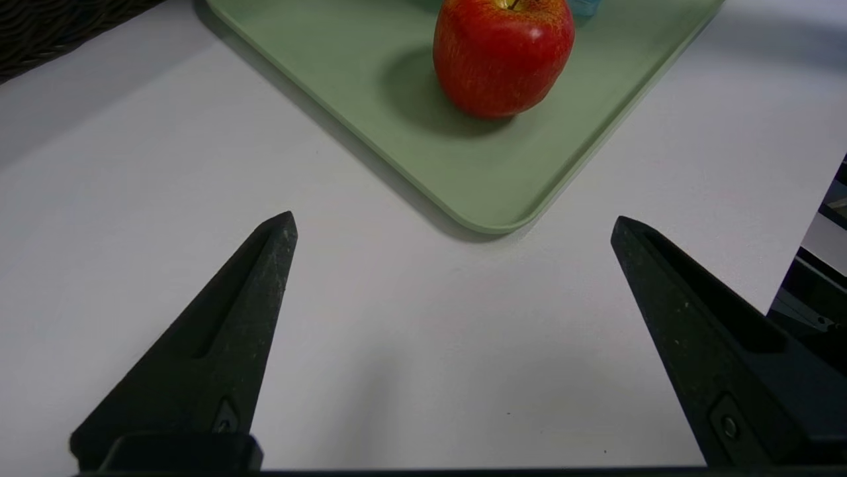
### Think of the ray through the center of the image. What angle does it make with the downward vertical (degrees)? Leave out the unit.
25

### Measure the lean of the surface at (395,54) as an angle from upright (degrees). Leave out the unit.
89

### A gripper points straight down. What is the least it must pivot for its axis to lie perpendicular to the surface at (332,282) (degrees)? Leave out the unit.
0

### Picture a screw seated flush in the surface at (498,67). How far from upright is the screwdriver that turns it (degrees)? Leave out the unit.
73

